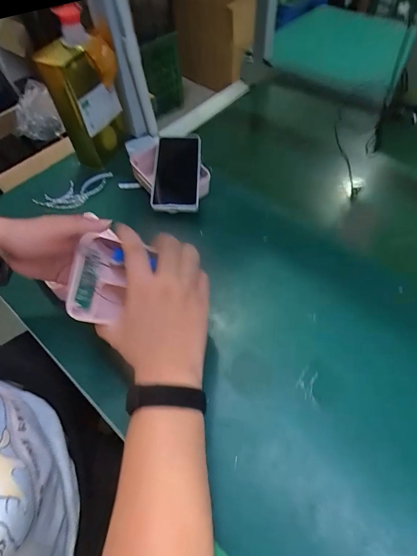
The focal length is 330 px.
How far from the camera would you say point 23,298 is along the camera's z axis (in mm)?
511

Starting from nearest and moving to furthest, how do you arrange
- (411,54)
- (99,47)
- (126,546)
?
(126,546) < (99,47) < (411,54)

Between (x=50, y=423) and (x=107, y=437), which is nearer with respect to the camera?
(x=50, y=423)

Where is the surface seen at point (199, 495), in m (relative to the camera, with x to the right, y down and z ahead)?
(-0.008, 0.189, 0.288)

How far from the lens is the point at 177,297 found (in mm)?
344

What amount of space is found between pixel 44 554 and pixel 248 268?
0.45m

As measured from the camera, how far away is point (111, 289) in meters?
0.37

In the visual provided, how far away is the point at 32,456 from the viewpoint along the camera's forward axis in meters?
0.39

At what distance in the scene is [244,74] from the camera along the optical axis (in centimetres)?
102.5

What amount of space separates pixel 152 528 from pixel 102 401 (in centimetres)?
18.7

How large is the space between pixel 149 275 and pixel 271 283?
244mm

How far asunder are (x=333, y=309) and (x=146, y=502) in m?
0.33

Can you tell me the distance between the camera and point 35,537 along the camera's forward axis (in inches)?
13.99

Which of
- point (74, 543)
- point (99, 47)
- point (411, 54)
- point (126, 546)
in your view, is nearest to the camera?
point (126, 546)

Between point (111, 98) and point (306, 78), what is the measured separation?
0.46m

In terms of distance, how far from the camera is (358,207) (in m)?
0.64

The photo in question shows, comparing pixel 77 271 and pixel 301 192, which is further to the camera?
pixel 301 192

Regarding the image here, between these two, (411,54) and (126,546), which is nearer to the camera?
(126,546)

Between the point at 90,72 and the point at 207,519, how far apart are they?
655 mm

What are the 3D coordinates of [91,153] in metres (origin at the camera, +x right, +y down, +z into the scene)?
(-0.227, -0.240, 0.640)

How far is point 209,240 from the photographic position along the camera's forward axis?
0.63 m

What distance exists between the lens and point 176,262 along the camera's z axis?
346mm

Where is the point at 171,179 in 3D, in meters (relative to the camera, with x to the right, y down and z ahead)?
(-0.087, -0.233, 0.781)
